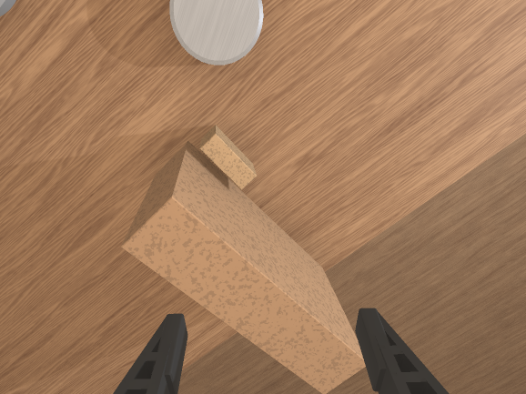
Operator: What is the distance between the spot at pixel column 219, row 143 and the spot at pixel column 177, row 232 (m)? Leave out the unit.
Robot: 0.131
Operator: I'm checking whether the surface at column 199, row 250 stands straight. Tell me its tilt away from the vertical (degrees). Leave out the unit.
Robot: 90
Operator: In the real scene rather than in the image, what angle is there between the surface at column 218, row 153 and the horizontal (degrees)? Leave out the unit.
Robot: 0
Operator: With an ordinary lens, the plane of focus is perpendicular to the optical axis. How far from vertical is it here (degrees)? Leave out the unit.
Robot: 67
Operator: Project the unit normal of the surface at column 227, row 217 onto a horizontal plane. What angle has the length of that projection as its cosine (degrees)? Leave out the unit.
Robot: 0
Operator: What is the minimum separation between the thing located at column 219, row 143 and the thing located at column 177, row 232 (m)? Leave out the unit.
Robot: 0.011
